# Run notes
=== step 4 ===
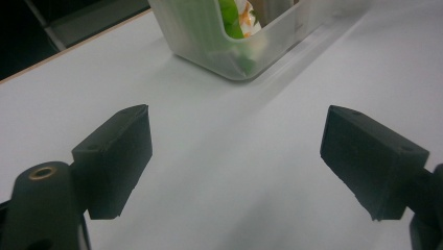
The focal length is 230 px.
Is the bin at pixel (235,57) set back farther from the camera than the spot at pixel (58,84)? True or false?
False.
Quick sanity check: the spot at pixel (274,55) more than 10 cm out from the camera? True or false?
True.
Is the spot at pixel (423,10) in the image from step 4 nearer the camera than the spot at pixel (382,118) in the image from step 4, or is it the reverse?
The spot at pixel (382,118) in the image from step 4.
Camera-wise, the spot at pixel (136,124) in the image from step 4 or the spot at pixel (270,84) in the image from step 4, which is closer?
The spot at pixel (136,124) in the image from step 4.
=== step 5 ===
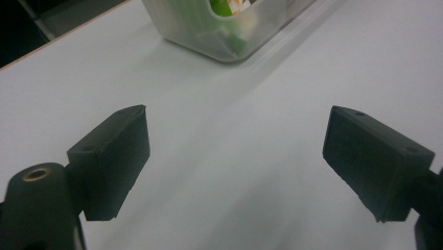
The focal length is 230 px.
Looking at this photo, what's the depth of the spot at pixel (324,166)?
About 14.2 cm.
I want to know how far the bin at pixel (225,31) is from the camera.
About 19.0 cm.
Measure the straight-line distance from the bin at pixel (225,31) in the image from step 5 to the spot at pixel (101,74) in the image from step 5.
About 15.6 cm.
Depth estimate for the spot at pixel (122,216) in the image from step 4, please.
About 15.2 cm.
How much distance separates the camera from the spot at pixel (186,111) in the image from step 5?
About 19.4 cm.
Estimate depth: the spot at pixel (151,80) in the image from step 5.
About 23.2 cm.
